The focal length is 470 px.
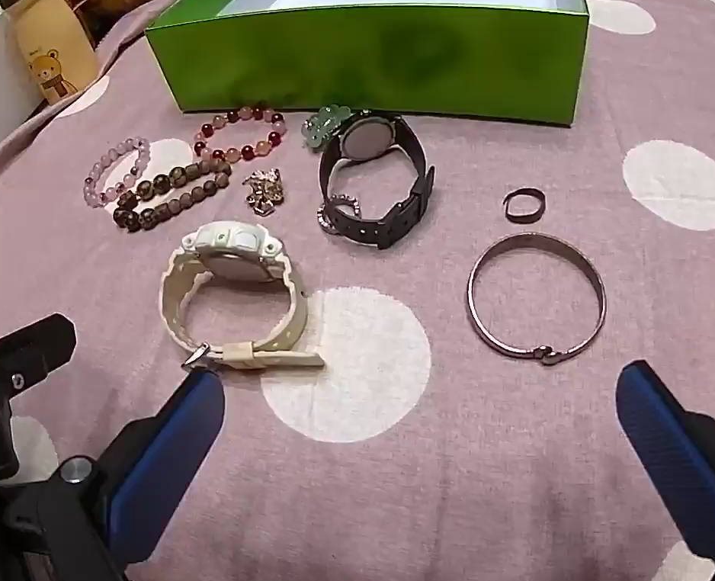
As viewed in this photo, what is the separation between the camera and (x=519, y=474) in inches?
6.20

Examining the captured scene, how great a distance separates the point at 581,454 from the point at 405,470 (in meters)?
0.067

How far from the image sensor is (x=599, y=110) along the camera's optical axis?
247mm

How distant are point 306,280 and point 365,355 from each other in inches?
1.91

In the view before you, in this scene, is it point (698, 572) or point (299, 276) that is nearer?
point (698, 572)

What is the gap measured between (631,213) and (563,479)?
13.6 cm

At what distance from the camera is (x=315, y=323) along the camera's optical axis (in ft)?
0.681

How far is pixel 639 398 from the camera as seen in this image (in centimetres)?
9.1

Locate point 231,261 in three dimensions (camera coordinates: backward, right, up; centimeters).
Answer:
(-20.1, -5.6, 1.2)

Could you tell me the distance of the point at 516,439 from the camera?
0.165 meters

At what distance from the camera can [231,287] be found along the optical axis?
0.226m

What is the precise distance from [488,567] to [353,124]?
0.688 feet

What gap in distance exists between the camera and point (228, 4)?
13.13 inches

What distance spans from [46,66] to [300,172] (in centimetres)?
32.5

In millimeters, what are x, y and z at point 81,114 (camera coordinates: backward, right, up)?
(-357, -262, 150)

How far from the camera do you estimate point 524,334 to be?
0.186 m

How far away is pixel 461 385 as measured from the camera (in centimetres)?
18.1

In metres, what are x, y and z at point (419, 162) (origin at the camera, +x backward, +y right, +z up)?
(-0.232, 0.031, 0.065)

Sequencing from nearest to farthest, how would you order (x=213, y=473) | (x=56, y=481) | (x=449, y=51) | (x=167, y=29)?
(x=56, y=481) → (x=213, y=473) → (x=449, y=51) → (x=167, y=29)

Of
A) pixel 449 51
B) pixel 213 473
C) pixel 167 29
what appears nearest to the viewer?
pixel 213 473

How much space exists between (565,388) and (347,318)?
0.097m

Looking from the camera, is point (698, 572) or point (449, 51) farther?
point (449, 51)

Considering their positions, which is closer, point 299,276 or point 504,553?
point 504,553
